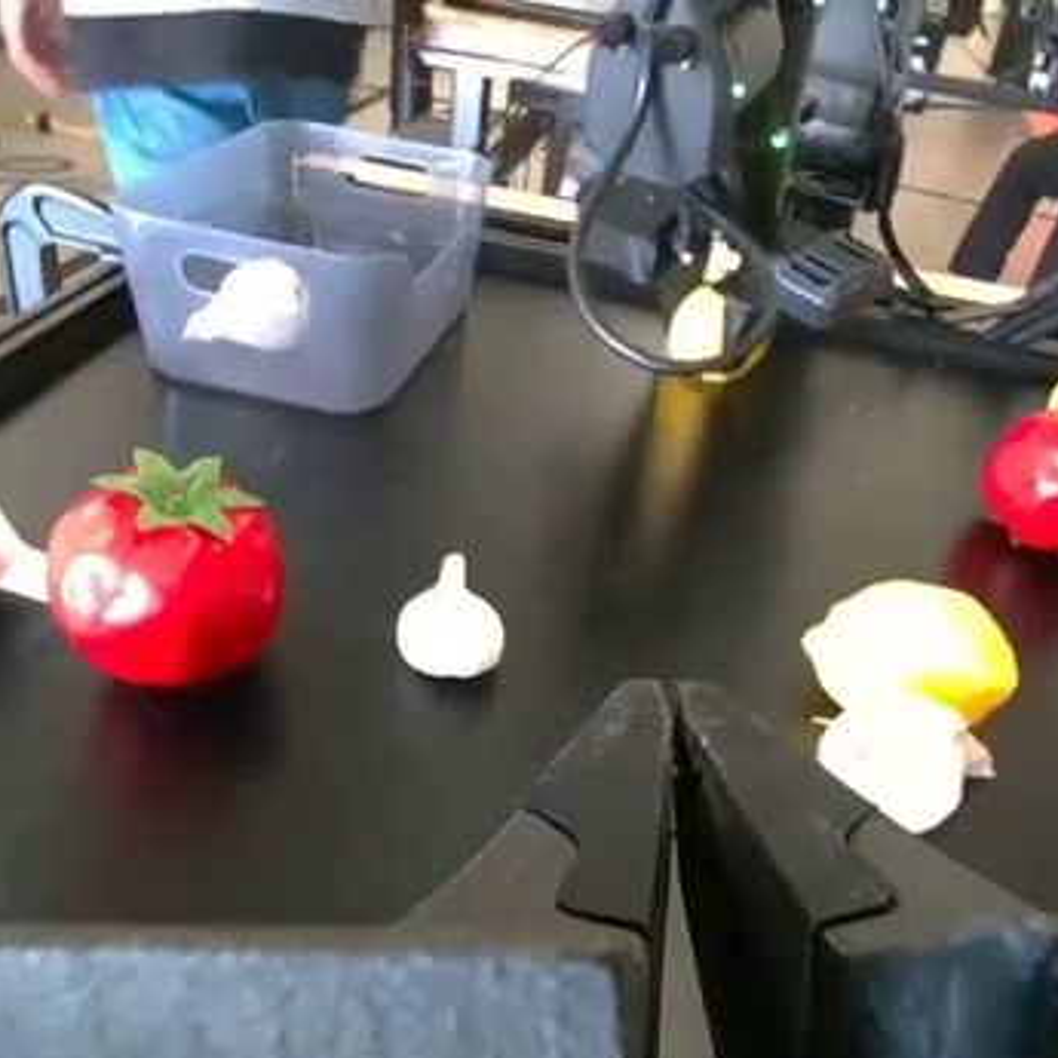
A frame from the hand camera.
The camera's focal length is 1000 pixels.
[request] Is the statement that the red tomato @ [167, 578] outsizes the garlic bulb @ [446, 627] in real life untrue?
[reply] no
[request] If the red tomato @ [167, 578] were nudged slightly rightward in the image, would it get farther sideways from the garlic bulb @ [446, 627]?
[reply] no
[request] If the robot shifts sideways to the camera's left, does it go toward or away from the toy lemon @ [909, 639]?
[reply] away from
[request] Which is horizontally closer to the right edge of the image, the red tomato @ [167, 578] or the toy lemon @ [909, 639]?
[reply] the toy lemon
